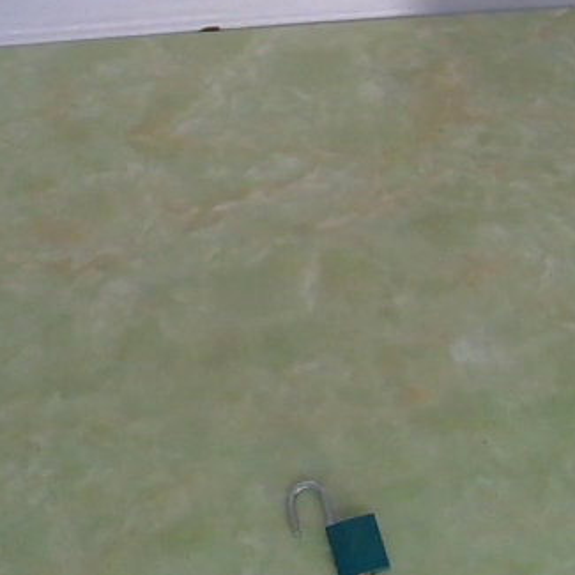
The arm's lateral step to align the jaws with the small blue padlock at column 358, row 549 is 0.025 meters right.
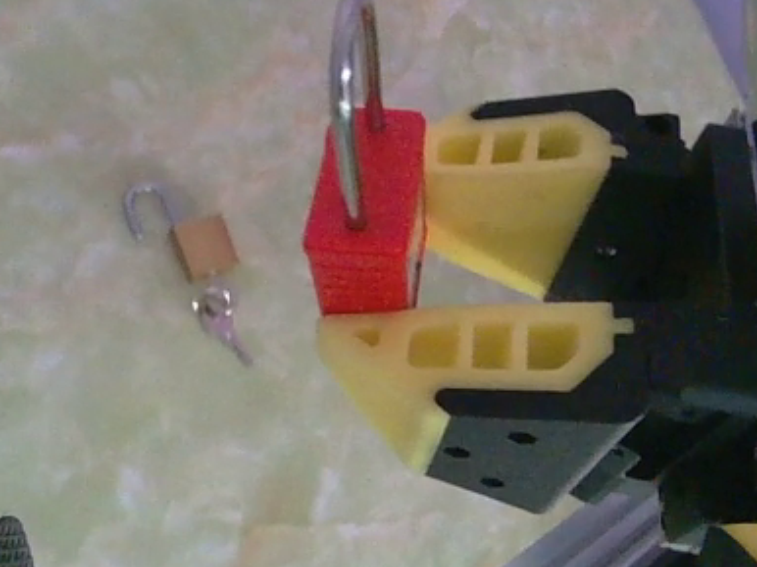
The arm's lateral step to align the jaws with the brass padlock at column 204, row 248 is 0.072 meters left.
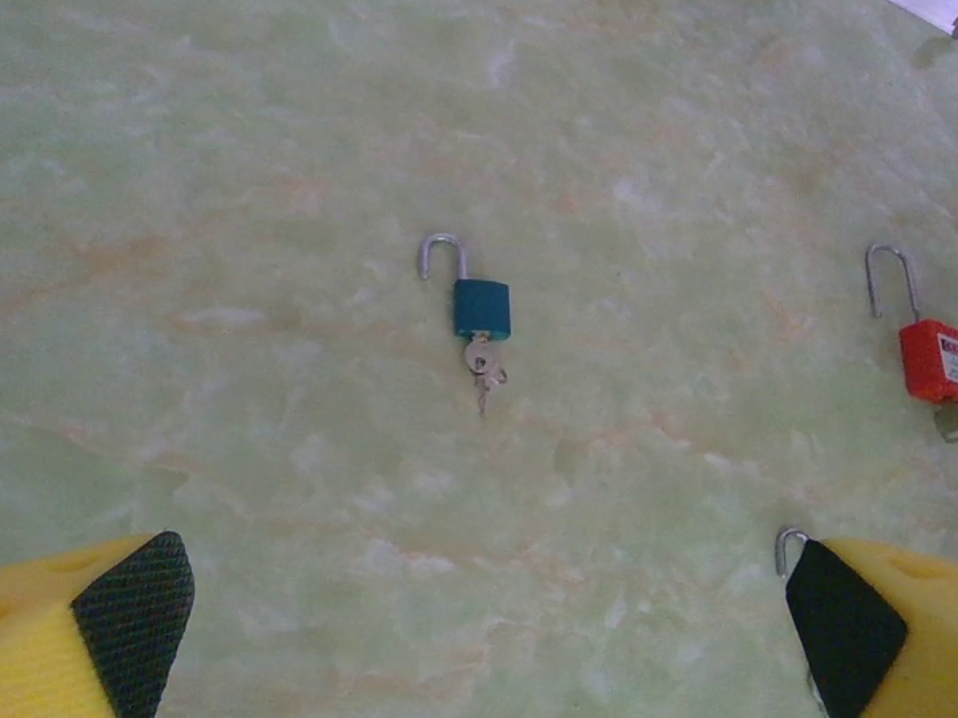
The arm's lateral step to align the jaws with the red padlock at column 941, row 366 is 0.264 meters right.
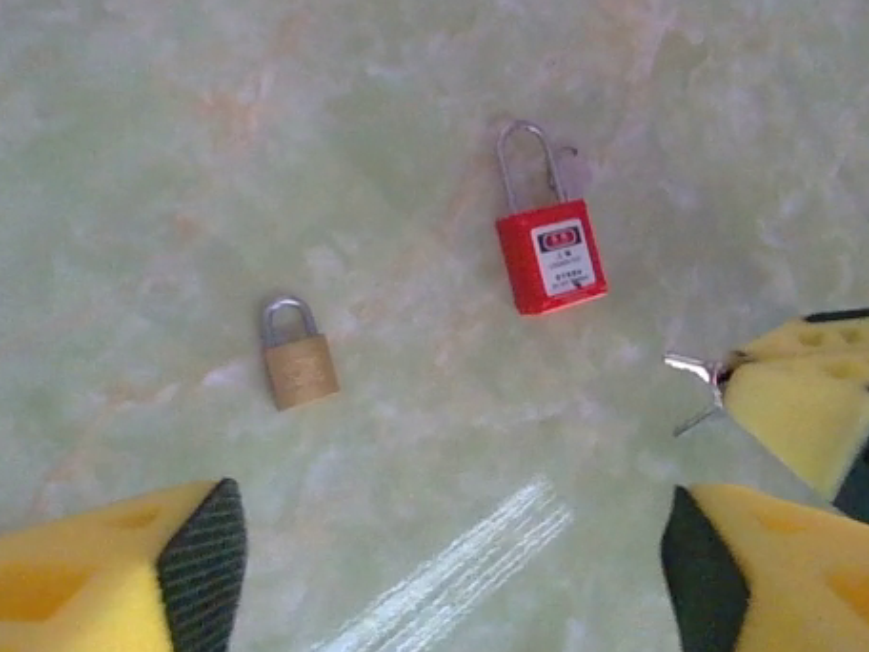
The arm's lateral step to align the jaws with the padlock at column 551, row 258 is 0.040 meters right.
